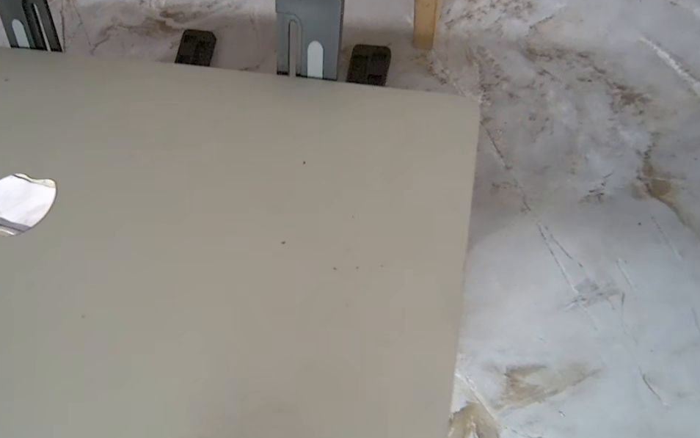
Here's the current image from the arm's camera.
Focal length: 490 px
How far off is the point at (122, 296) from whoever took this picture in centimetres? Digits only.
13
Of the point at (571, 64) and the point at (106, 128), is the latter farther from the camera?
No
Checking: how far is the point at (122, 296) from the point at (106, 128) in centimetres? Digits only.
9
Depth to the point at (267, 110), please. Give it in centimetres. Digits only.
21
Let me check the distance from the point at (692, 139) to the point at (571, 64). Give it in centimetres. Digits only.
9
